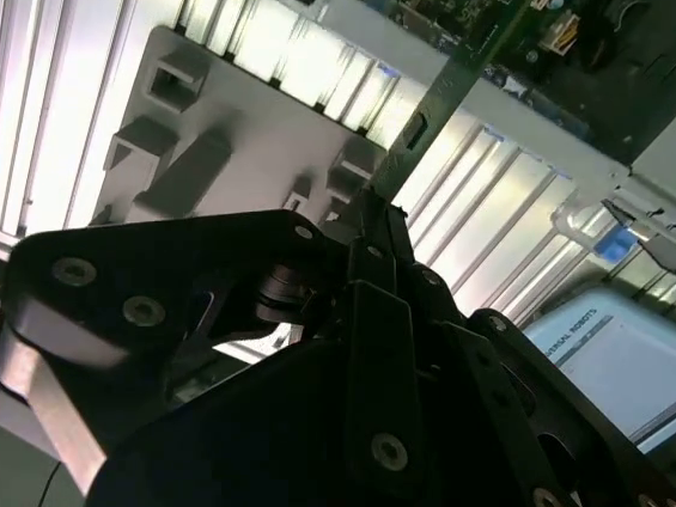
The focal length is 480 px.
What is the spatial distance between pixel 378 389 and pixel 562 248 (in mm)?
415

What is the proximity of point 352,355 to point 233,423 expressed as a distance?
2.3 centimetres

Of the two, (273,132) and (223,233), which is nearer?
(223,233)

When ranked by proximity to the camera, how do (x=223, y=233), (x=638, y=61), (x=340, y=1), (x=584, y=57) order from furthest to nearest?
(x=584, y=57) > (x=638, y=61) > (x=340, y=1) > (x=223, y=233)

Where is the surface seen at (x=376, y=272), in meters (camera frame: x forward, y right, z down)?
(0.119, 0.010, 0.005)

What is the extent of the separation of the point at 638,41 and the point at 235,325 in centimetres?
27.8

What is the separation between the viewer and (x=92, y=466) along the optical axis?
6.5 centimetres

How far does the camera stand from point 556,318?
440 millimetres

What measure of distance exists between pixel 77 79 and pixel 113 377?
0.39 metres

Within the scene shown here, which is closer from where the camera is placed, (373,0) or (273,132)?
(373,0)

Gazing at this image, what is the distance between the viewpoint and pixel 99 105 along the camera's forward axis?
1.275ft

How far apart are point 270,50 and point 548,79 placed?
20.4 cm

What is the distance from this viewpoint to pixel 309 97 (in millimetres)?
375

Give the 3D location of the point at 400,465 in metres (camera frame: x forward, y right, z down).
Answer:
(0.065, 0.009, 0.029)

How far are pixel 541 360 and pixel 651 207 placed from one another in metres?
0.16

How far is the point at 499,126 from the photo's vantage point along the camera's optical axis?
210 mm

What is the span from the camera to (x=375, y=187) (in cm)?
16.8

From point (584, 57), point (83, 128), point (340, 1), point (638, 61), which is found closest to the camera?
point (340, 1)

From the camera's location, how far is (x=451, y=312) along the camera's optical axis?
120mm

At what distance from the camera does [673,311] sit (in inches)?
18.39

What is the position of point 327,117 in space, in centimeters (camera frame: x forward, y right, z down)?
(37.9, -0.9, -10.9)

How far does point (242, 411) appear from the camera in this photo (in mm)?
69
